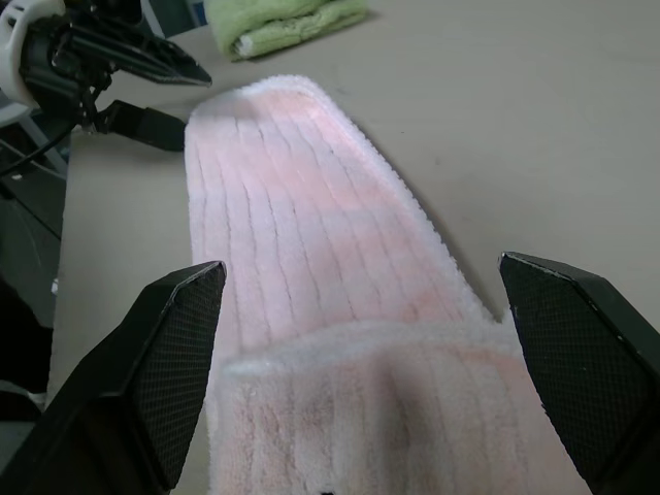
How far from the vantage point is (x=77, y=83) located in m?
0.248

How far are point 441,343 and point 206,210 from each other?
0.516ft

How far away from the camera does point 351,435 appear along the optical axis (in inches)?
5.23

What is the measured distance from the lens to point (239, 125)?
29.8 cm

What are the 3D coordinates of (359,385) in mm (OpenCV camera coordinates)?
(12, 49, 144)

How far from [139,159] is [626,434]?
12.98 inches

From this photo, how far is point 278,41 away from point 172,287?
1.259ft

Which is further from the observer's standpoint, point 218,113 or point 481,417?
point 218,113

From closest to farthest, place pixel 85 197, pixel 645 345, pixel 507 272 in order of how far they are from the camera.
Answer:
pixel 645 345, pixel 507 272, pixel 85 197

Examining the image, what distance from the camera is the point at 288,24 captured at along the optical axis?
399mm

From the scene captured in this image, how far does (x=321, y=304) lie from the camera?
0.173 metres

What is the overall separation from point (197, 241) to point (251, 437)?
0.118m

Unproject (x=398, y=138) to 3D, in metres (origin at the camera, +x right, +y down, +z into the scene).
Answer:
(0.047, -0.069, 0.259)

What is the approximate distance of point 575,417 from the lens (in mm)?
73

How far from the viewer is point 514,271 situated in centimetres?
9.6

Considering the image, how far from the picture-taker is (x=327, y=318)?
0.167m

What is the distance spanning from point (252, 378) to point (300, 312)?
0.113 feet

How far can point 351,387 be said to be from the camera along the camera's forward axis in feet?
0.471

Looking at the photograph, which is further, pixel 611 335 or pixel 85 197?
pixel 85 197

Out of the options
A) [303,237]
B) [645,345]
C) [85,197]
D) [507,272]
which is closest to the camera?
[645,345]

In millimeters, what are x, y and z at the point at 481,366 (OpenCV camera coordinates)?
(54, 41, 140)

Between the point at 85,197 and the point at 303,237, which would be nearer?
the point at 303,237

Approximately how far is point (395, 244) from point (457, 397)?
7.8 centimetres
